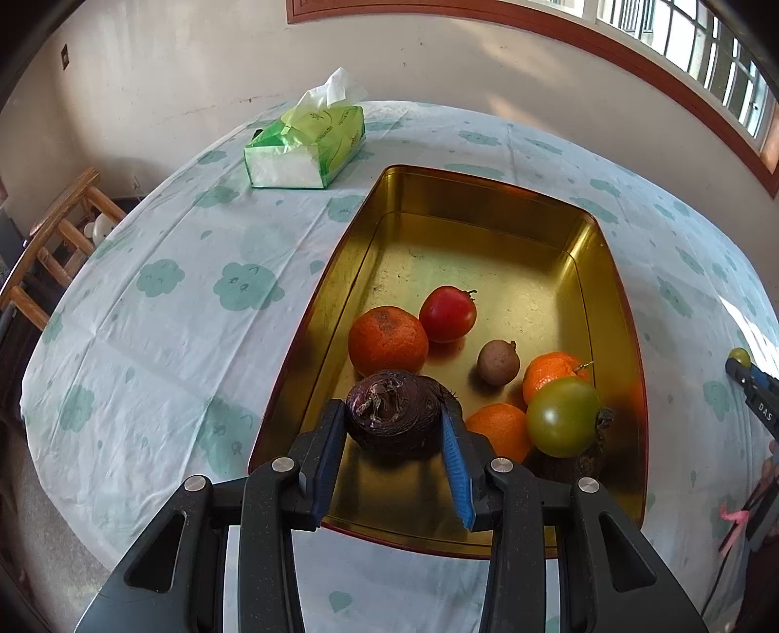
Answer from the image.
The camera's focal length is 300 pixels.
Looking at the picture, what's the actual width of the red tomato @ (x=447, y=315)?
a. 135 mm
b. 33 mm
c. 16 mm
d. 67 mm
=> b
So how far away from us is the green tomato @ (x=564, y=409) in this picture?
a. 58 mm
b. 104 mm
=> b
